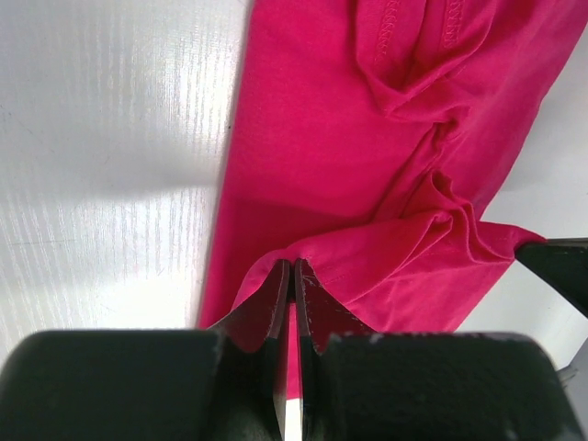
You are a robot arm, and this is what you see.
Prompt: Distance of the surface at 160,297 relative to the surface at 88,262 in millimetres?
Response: 39mm

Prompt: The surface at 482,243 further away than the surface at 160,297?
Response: Yes

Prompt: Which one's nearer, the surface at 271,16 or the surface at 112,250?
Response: The surface at 271,16

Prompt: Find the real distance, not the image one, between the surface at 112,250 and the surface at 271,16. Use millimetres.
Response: 120mm

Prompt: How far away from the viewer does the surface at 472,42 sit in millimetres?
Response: 156mm

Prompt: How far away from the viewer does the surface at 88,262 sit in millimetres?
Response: 159mm

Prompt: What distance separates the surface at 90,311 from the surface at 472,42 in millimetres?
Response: 215mm

